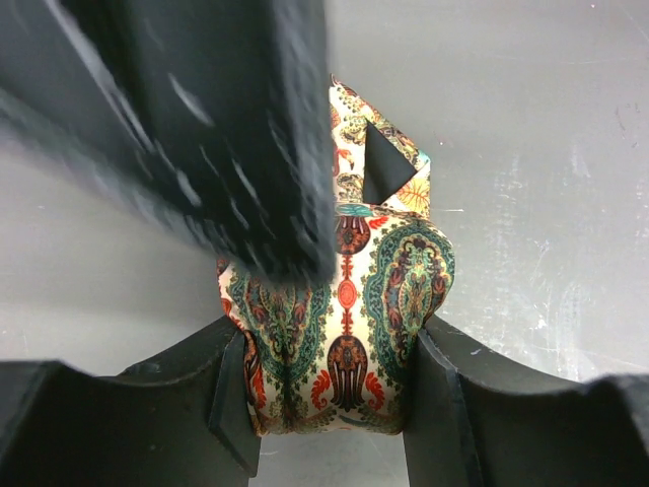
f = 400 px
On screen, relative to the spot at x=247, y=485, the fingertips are higher.
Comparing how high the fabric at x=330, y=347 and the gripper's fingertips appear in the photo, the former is lower.
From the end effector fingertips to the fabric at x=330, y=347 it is 5.5 cm.
